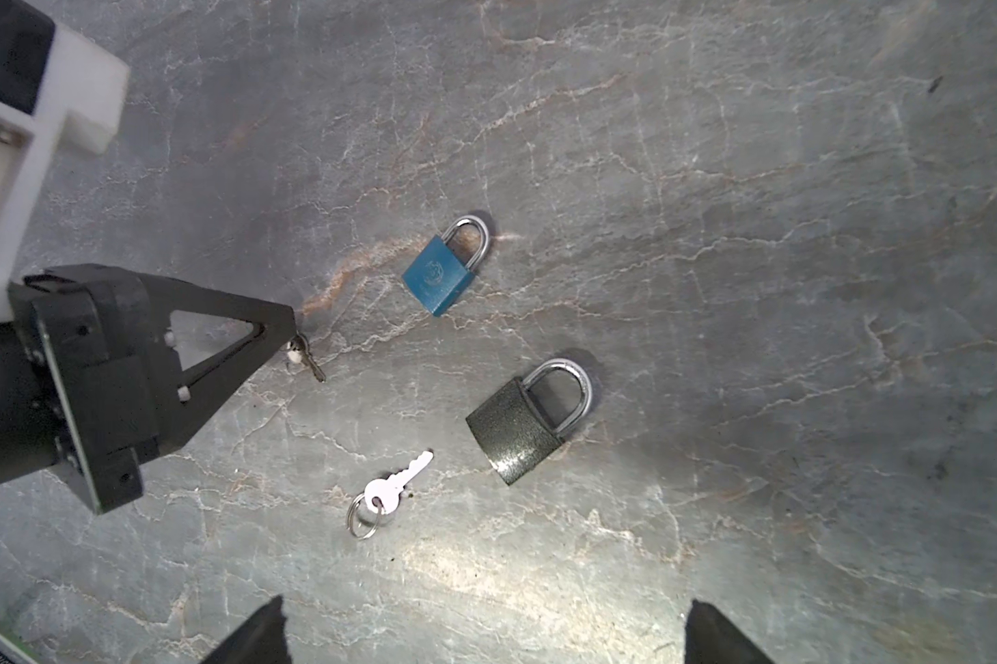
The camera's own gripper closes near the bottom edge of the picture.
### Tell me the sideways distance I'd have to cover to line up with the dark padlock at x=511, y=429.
Right 1.3 centimetres.

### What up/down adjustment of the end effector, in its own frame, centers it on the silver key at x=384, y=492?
Down 5.8 centimetres.

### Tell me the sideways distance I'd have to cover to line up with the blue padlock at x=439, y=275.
Left 1.7 centimetres.

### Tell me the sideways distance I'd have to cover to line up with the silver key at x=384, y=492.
Left 4.5 centimetres.

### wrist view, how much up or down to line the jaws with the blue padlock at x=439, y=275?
Up 3.1 centimetres.

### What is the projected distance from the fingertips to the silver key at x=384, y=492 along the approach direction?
About 10.7 centimetres.

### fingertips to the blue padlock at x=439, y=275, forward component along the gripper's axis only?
About 13.5 centimetres.

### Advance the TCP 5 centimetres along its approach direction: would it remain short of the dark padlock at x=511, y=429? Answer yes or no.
Yes.

